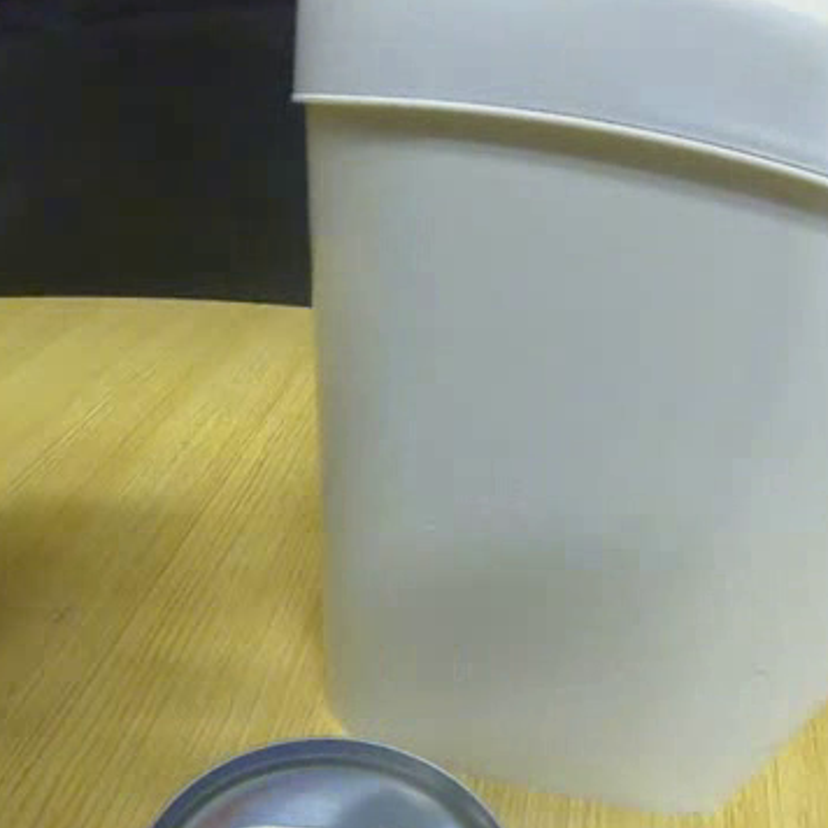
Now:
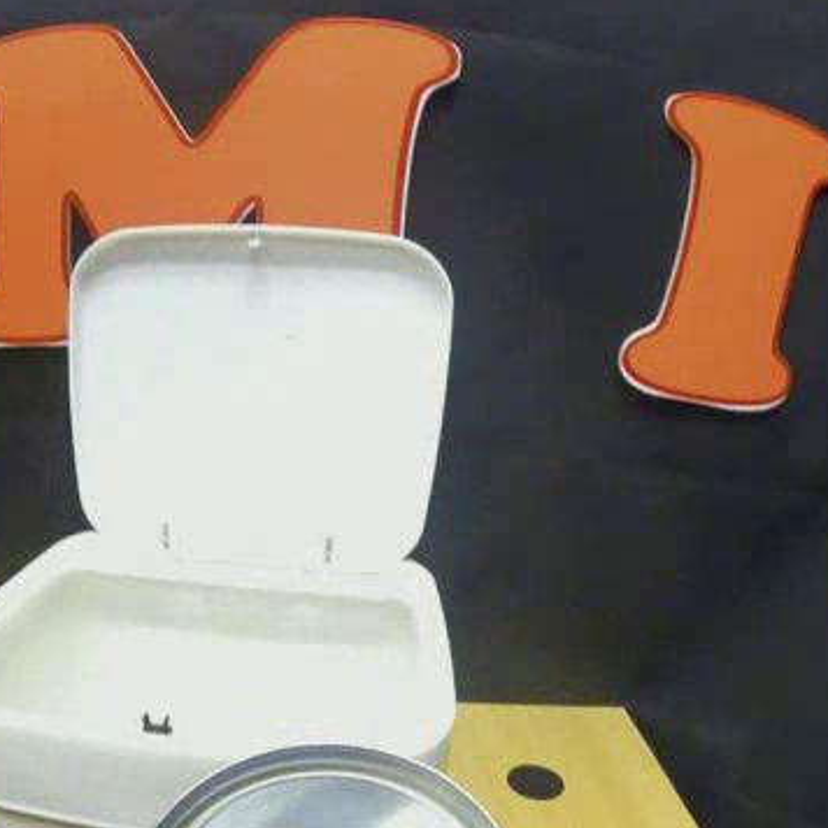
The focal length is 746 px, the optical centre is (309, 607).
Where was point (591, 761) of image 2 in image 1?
out of view
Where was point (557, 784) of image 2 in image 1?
out of view
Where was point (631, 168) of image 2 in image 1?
out of view
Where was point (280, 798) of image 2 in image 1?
moved
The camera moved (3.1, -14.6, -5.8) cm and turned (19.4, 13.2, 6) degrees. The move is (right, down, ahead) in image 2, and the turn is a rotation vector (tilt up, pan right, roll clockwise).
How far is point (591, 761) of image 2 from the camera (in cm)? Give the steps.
Same point in image 1: out of view, so can't triangulate
Depth by eye ≈ 62.1 cm
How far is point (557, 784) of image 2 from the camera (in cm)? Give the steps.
Same point in image 1: out of view, so can't triangulate
Depth by eye ≈ 58.9 cm
